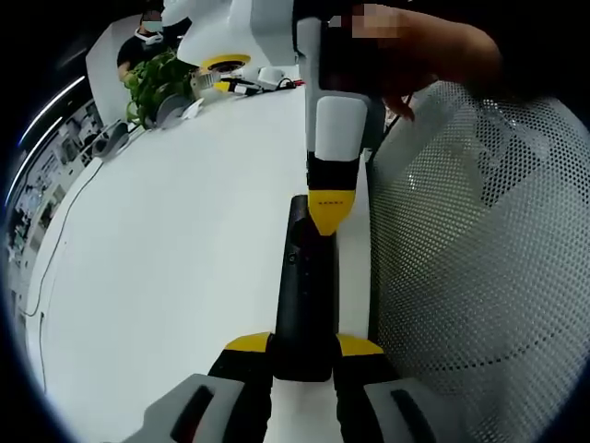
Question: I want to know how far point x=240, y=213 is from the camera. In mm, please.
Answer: 181 mm

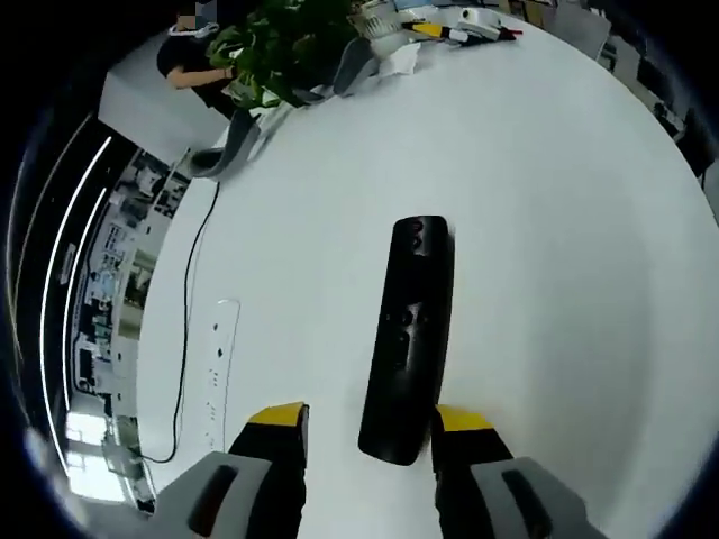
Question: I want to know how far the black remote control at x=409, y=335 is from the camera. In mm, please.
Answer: 127 mm

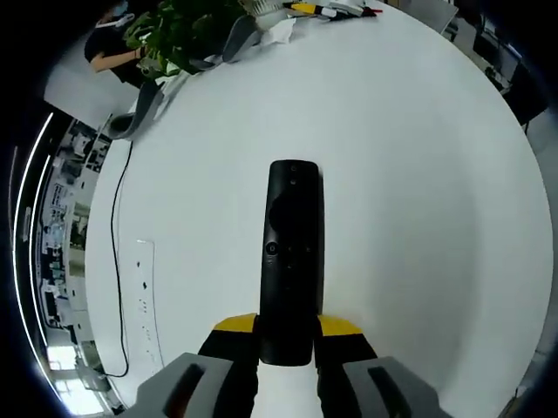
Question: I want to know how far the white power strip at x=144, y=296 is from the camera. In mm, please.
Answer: 187 mm

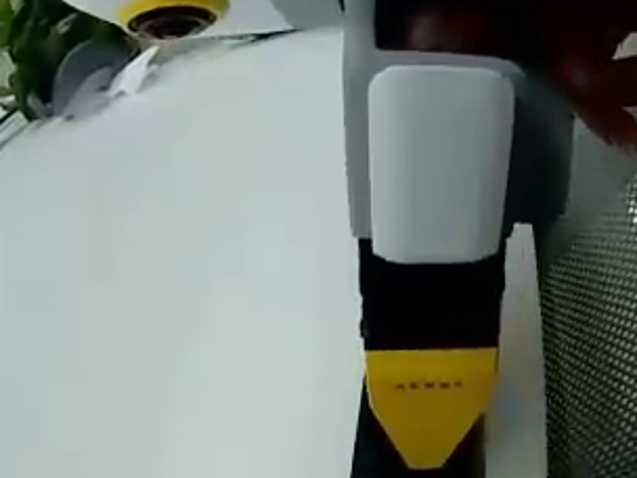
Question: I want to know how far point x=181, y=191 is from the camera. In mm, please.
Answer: 271 mm

